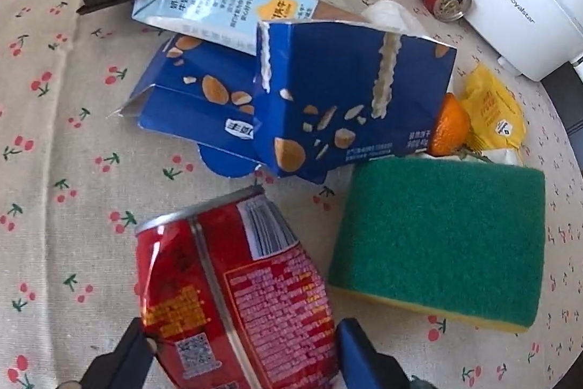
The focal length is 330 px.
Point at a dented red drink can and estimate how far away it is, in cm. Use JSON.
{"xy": [232, 294], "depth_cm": 10.0}
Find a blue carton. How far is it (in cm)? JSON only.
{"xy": [330, 94], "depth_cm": 10.1}
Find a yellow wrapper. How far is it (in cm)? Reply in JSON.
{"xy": [496, 115], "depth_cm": 18.2}
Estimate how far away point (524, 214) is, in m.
0.084
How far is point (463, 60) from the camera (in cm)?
21.3
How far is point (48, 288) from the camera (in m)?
0.124
